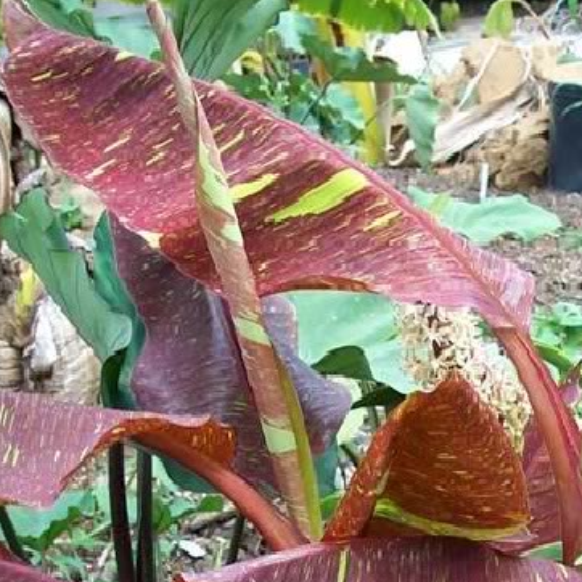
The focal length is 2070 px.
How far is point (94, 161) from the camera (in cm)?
148.1
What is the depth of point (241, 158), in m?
1.470
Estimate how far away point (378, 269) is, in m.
1.424
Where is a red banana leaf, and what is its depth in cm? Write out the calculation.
Pixel: (264, 177)
Edges: (4, 71), (524, 317)
Size in the image = √((524 - 4)² + (317 - 71)²) = 575 px
Physical size ≈ 40.8 cm
Distance = focal length · physical size / size in the image = 2070 · 40.8 / 575 = 146.9 cm
